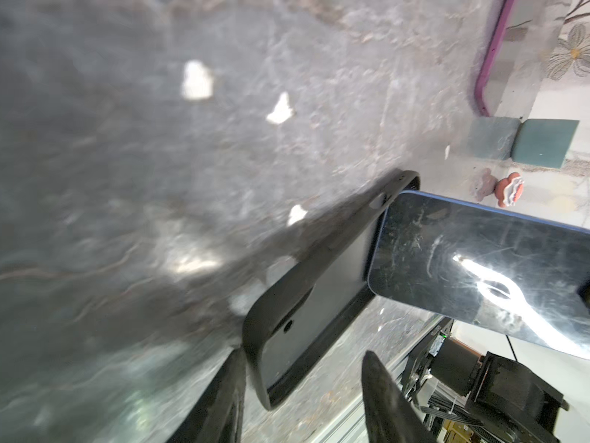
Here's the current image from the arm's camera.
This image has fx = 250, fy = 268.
In this image, the depth of the blue-edged phone at pixel (479, 268) is roughly 14.6 cm.
Of the surface at (167, 139) and the surface at (254, 353), the camera is farther from the surface at (254, 353).
From the viewpoint of this photo, the surface at (127, 161) is 6.3 cm away.
The distance from the camera to the surface at (487, 42) is 20.4 cm.
From the look of it, the surface at (323, 201) is 11.9 cm from the camera.
The camera sees the surface at (339, 25) at a depth of 9.4 cm.
From the viewpoint of this photo, the surface at (497, 247) is 14.0 cm away.
